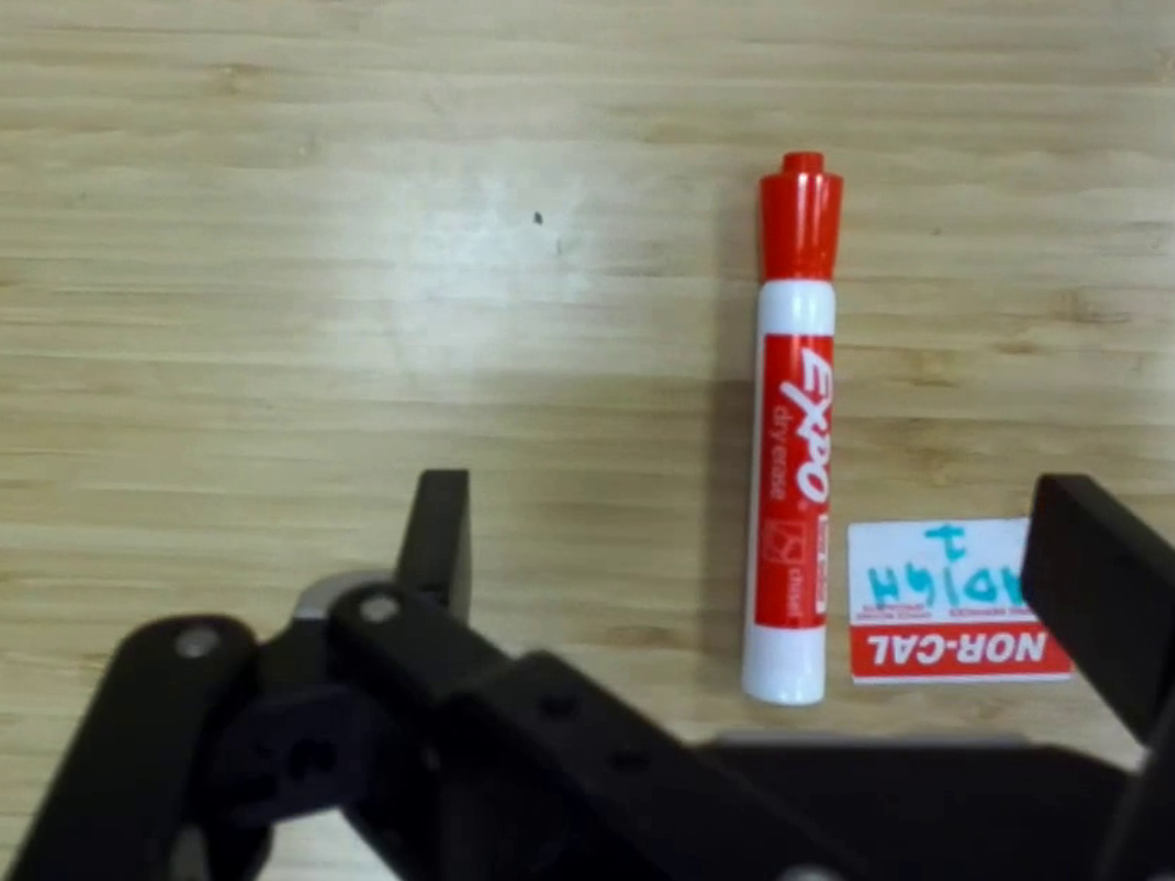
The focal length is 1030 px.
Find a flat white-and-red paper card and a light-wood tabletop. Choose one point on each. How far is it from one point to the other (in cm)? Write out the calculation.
Flat white-and-red paper card: pixel (949, 605), depth ~ 23.9 cm
Light-wood tabletop: pixel (84, 366), depth ~ 24.4 cm
Offset in the image plane ~ 21.1 cm
Depth offset = 24.4 - 23.9 = 0.5 cm
Straight-line distance = sqrt(offset in the image plane**2 + depth offset**2) = sqrt(21.1**2 + 0.5**2) = 21.1 cm
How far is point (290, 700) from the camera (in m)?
0.11
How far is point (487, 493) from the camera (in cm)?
24.2
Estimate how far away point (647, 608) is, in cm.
24.2
